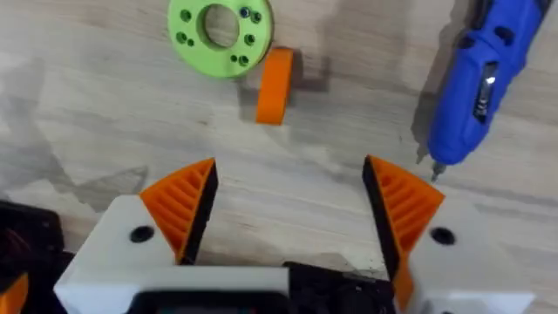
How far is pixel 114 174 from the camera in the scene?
374 mm

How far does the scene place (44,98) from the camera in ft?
1.103

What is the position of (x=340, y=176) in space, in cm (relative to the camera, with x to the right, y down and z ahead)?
(6.3, 2.6, 35.0)

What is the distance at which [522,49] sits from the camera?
0.245m

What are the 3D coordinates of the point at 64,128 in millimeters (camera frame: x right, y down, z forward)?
(-241, -26, 351)

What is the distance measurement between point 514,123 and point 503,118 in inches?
0.52

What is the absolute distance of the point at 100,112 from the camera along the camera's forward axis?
339 mm

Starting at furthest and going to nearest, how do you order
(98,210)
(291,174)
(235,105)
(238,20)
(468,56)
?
(98,210)
(291,174)
(235,105)
(238,20)
(468,56)

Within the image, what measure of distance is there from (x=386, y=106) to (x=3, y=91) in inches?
15.67

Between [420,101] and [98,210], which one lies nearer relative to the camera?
[420,101]

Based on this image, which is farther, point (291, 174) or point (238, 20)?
point (291, 174)

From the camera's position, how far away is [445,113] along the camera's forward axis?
274 millimetres

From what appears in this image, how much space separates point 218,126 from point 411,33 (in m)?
0.204

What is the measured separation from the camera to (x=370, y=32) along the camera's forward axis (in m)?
0.283

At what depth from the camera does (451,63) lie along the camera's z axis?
289 millimetres

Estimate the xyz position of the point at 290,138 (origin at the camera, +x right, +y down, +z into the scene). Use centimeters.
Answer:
(0.8, -1.5, 33.4)

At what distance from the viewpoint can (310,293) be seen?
0.394 meters

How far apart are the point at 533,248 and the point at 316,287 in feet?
0.849

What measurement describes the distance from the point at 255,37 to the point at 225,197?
18.9cm

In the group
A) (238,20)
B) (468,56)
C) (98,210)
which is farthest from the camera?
(98,210)

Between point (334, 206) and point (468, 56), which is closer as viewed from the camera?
point (468, 56)

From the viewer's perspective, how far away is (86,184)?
15.10 inches

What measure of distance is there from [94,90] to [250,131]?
16.6 cm
